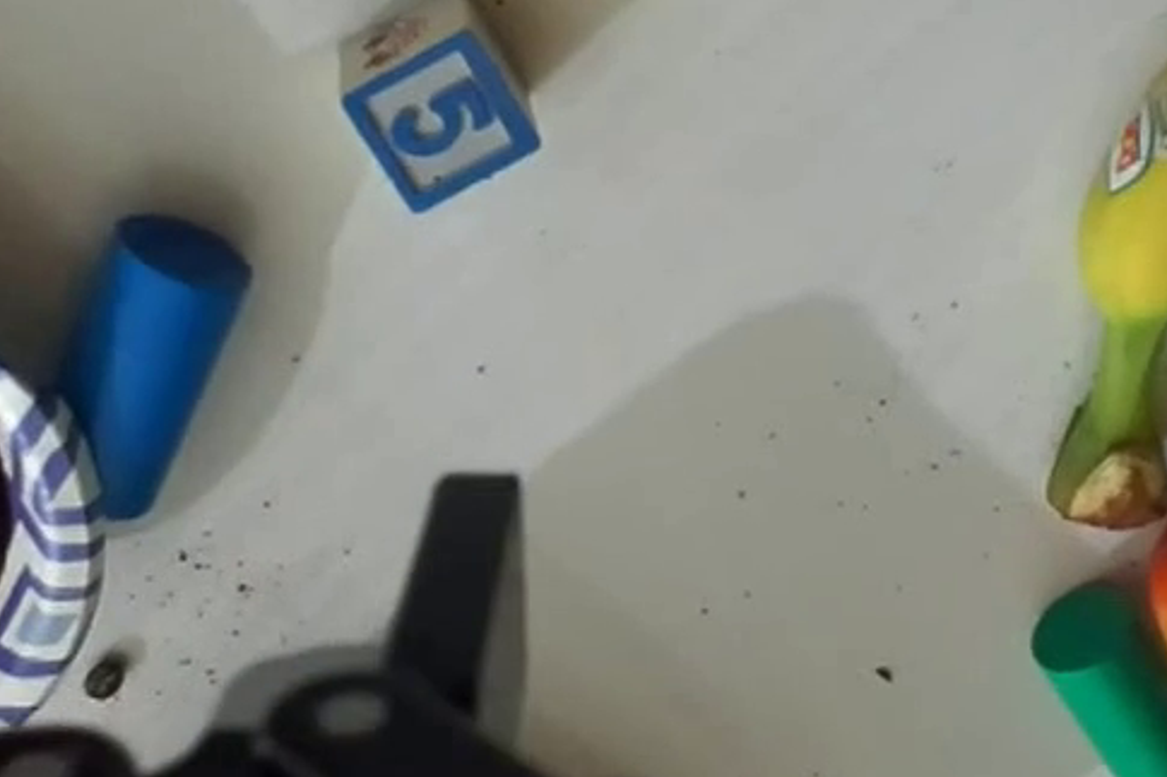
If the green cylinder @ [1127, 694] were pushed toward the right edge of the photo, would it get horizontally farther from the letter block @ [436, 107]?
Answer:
Yes.
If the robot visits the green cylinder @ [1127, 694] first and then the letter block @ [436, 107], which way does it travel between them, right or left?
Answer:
Left.
